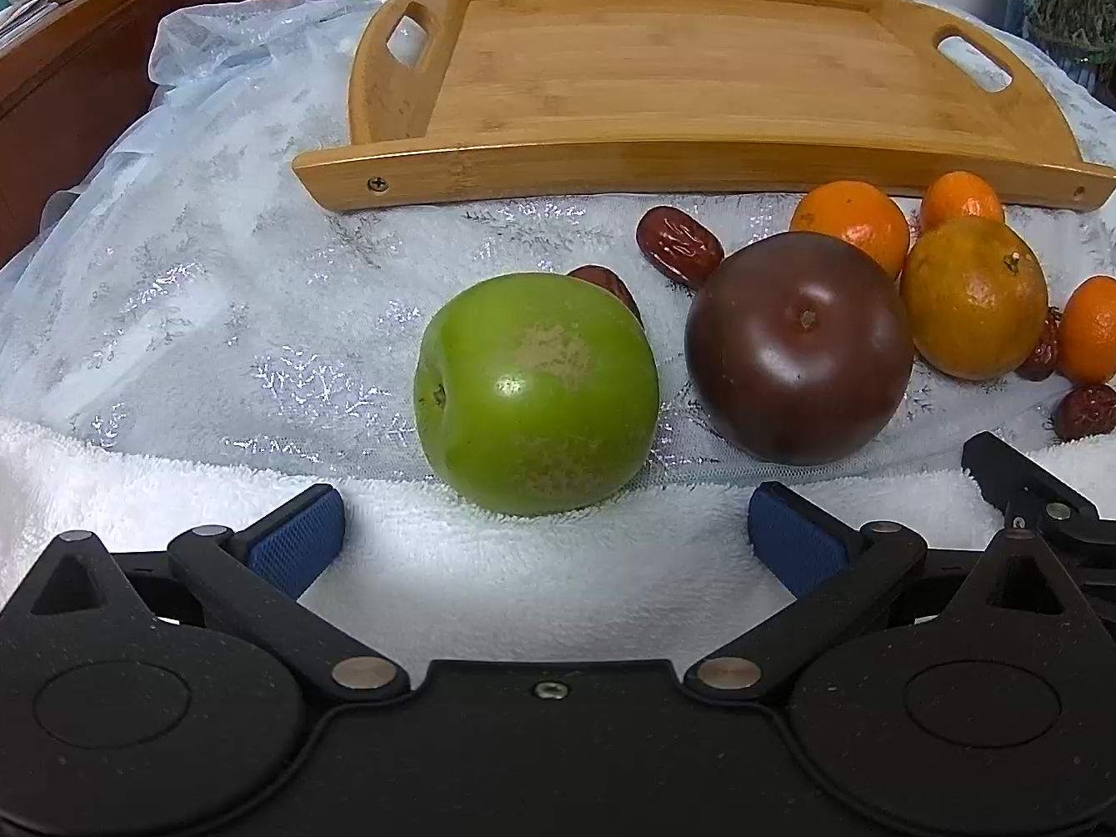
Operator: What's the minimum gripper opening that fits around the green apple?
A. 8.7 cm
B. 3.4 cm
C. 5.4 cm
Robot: C. 5.4 cm
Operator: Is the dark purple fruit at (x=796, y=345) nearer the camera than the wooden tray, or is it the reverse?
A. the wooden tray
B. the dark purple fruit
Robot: B. the dark purple fruit
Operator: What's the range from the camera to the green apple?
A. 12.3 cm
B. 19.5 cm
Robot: A. 12.3 cm
